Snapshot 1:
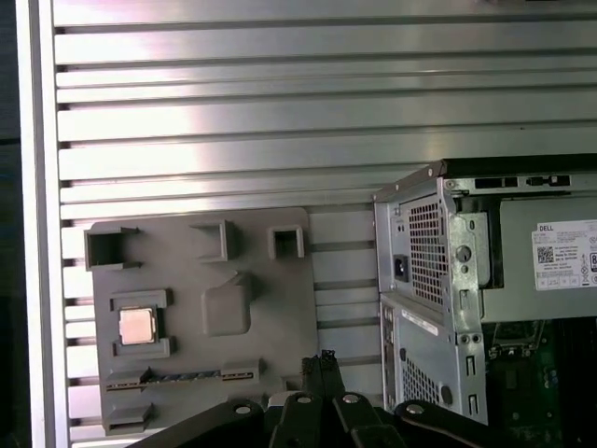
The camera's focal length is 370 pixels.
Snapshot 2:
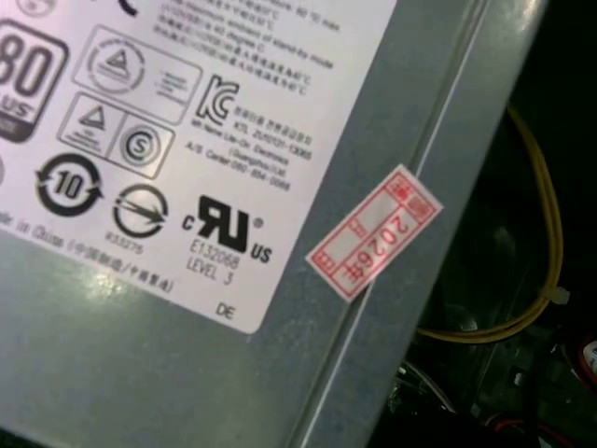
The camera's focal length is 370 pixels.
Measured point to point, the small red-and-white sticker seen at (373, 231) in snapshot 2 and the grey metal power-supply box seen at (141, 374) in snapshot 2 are 1.2 in apart.
